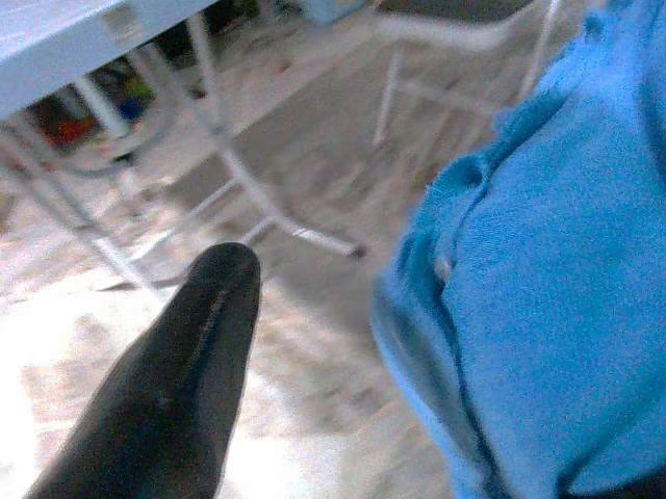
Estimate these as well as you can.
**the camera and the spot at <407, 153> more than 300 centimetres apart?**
No

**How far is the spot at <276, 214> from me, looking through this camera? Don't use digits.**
One hundred one centimetres

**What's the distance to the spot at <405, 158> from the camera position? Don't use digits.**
One hundred twenty-one centimetres

